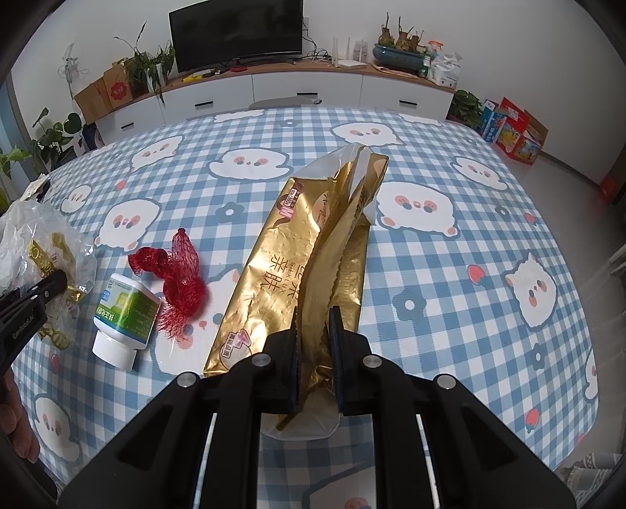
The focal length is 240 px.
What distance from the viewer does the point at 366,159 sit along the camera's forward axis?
132mm

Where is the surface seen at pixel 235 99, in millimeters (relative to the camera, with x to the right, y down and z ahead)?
(-448, -834, 1042)

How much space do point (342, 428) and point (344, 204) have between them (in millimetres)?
145

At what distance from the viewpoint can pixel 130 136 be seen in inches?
13.67

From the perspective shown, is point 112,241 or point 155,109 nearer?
point 112,241

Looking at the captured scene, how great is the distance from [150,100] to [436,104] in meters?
1.668

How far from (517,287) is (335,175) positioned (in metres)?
0.227

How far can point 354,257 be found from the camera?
14.7cm

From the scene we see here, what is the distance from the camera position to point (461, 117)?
3.874 ft

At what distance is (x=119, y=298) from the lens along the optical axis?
0.128 m

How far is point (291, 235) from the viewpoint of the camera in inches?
6.42

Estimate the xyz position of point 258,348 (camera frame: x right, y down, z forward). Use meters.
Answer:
(-0.034, 0.053, 0.126)

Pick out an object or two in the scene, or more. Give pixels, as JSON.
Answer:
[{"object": "blue bowl", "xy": [398, 49]}]

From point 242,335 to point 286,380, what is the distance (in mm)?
70

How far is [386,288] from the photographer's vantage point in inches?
7.54

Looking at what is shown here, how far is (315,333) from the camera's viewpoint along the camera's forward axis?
0.352ft

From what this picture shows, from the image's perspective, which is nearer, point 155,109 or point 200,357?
point 200,357

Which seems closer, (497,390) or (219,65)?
(497,390)
